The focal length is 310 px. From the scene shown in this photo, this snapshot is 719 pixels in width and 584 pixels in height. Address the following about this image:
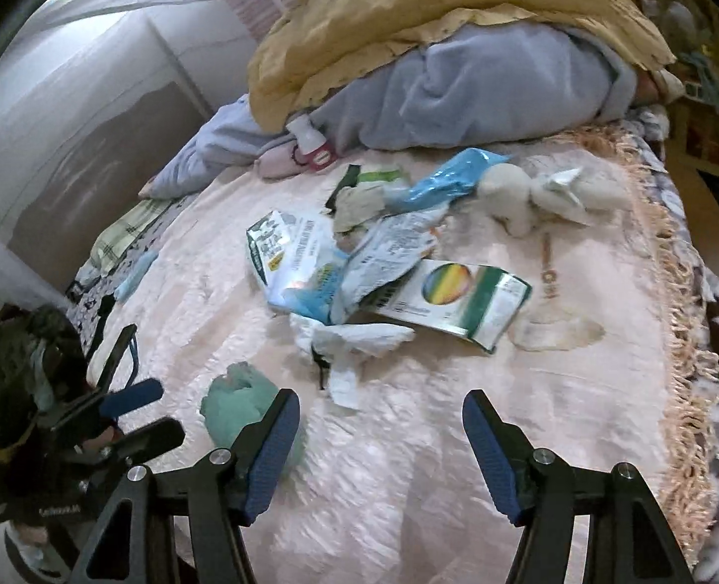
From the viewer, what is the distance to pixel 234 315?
0.338 metres

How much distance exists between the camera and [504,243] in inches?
8.31

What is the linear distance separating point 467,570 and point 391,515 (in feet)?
0.164

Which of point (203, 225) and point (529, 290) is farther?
point (203, 225)

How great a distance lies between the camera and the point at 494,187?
198 millimetres

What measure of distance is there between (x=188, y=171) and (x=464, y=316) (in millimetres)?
1137

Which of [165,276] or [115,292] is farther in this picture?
[115,292]

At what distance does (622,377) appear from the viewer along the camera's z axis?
0.349 feet

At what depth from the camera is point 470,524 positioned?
0.102 meters

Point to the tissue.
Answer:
[343, 342]

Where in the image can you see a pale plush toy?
[532, 198]

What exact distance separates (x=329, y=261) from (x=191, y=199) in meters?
0.932

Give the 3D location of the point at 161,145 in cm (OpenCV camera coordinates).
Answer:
(-121.8, -92.3, 143.1)

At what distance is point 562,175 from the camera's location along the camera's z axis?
0.158 metres

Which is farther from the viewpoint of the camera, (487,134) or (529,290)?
(487,134)

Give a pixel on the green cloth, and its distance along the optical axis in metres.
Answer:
[239,406], 0.171 metres

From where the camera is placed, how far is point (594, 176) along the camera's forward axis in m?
0.183

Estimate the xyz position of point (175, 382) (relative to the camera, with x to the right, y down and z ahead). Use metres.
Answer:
(-0.216, 0.100, 0.299)

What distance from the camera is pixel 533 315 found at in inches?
6.46

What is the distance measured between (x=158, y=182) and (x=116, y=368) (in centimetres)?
107.3

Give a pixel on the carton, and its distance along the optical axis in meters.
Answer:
[463, 303], 0.168 meters
